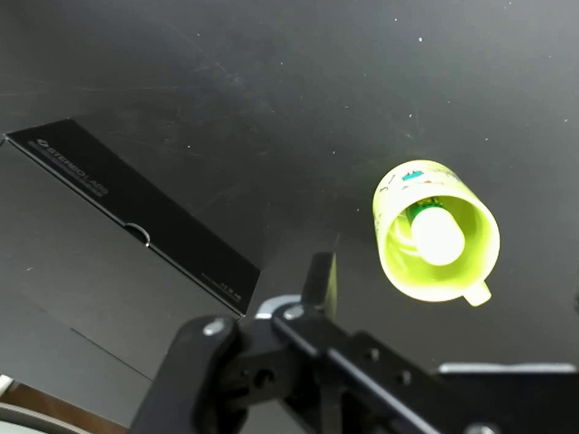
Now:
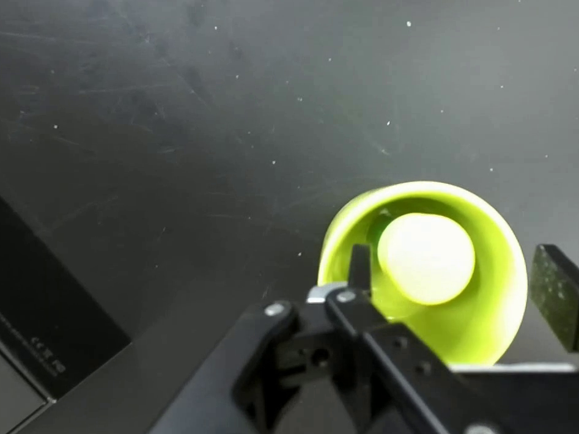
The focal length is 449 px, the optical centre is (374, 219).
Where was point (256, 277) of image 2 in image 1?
[331, 227]
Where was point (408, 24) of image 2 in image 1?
[419, 38]
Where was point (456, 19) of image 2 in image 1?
[456, 30]
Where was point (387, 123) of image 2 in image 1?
[409, 115]
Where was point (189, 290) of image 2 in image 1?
[290, 239]
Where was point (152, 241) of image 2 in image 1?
[263, 212]
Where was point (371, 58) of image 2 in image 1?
[394, 69]
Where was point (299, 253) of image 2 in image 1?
[357, 209]
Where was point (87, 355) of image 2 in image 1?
[245, 287]
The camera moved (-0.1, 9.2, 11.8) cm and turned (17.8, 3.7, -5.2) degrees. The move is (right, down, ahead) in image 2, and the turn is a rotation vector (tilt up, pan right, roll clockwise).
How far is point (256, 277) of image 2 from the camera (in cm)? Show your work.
In image 1: (331, 227)
Lens distortion: small
With the camera's turn undone = (331, 227) rotated by (-17.8, -3.7, 5.2) degrees = (291, 367)
Shift in y = 367 - 277 = 90 px
Pixels from centre = 367 - 219 = 148 px
Depth = (focal length · move down - pixels from centre · move ahead) / shift = (449 · 9.2 - 148 · 11.8) / 90 = (4130.8 - 1746.4) / 90 = 2384.4 / 90 = 26.5 cm
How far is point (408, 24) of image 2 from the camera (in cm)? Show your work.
In image 1: (419, 38)
Lens distortion: small
With the camera's turn undone = (419, 38) rotated by (-17.8, -3.7, 5.2) degrees = (397, 190)
Shift in y = 190 - 24 = 166 px
Pixels from centre = 190 - 219 = -29 px
Depth = (focal length · move down - pixels from centre · move ahead) / shift = (449 · 9.2 - (-29) · 11.8) / 166 = (4130.8 - (-342.2)) / 166 = 4473 / 166 = 26.9 cm
